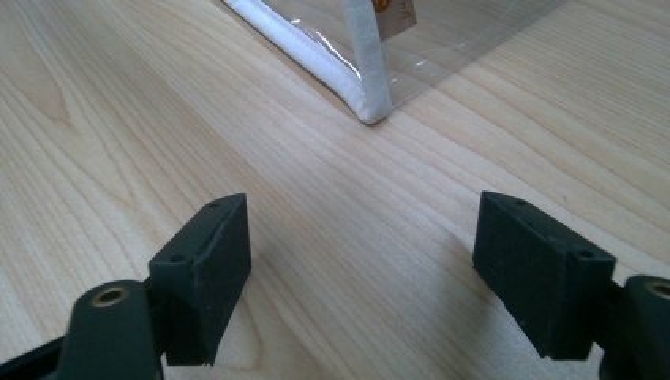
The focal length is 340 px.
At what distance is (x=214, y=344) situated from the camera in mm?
66

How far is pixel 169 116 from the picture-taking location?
133 millimetres

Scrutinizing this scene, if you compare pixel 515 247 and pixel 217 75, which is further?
pixel 217 75

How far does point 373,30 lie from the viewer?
0.367 ft

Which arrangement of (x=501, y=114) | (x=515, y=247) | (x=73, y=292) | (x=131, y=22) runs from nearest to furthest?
(x=515, y=247), (x=73, y=292), (x=501, y=114), (x=131, y=22)

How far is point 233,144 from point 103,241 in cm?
5.2

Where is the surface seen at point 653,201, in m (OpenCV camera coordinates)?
(0.107, 0.004, 0.115)

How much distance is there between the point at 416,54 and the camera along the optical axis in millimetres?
151

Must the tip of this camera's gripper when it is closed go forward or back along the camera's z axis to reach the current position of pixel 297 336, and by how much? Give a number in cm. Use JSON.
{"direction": "back", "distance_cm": 1.9}

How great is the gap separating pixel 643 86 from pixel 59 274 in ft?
0.737

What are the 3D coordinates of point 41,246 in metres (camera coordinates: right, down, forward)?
(-0.091, 0.017, 0.106)

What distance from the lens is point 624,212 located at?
113 mm

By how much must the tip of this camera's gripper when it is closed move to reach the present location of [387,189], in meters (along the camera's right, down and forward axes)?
(0.009, -0.007, 0.004)

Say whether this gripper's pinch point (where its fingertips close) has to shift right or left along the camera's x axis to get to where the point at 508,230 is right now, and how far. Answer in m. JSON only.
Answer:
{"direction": "right", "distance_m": 0.029}

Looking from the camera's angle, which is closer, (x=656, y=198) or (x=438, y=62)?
(x=656, y=198)

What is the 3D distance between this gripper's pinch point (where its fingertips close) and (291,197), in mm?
24

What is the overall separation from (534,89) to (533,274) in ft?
0.341

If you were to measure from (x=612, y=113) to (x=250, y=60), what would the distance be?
0.149 meters

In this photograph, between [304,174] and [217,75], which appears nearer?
[304,174]

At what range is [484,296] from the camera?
0.324ft

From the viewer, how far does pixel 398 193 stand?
0.116 m

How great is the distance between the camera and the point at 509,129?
13.0 cm

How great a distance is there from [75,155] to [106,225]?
0.034 m

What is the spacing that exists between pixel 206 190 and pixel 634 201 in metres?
0.144

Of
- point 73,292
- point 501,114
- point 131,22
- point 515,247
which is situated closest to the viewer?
point 515,247

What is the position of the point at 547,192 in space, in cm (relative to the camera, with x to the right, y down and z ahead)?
(7.3, 0.1, 11.6)

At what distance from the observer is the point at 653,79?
14.4 cm
